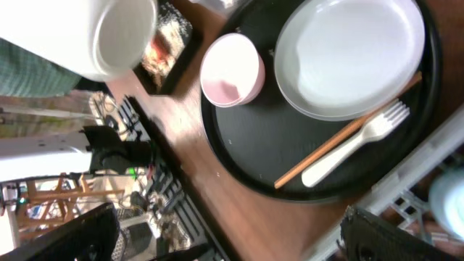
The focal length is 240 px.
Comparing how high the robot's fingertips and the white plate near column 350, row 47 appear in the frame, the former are lower.
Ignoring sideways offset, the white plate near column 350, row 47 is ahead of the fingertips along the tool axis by 0.275 m.
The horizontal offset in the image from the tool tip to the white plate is 0.167 m right.
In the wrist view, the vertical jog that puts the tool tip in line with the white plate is 0.040 m up.
